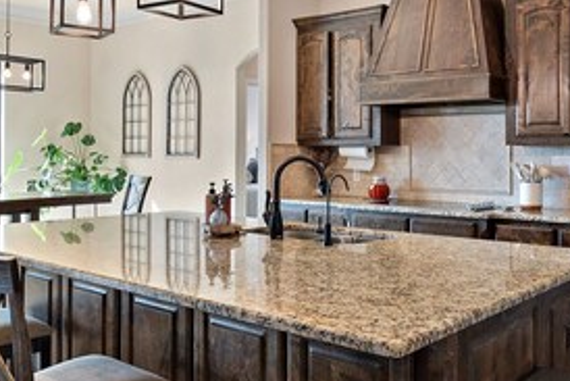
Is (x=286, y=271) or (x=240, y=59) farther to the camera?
(x=240, y=59)

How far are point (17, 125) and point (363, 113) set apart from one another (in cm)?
462

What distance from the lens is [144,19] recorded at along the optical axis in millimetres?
7998

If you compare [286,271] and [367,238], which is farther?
[367,238]

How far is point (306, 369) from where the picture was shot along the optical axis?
1914mm

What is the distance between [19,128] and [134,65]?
1467 millimetres

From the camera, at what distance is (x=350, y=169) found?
18.9 ft

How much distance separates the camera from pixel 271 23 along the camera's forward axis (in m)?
5.58

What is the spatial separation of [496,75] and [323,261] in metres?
2.53

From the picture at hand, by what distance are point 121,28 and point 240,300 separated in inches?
278

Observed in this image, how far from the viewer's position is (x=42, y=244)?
9.48 ft

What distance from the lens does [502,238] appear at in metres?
4.02

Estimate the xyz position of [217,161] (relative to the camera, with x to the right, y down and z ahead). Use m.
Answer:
(-0.68, -0.32, 7.12)

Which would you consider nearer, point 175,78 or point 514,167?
point 514,167

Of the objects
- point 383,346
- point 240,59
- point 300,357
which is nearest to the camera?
point 383,346

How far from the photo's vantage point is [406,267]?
89.2 inches

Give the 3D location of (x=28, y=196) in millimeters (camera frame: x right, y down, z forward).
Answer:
(-2142, 36, 5947)

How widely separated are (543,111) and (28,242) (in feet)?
10.1

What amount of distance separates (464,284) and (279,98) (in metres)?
3.91

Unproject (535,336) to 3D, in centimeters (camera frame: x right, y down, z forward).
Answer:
(82, 47, 211)

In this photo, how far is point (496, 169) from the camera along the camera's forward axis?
4.76 metres

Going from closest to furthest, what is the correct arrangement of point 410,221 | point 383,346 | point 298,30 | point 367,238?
1. point 383,346
2. point 367,238
3. point 410,221
4. point 298,30

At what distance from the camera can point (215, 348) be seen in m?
2.20
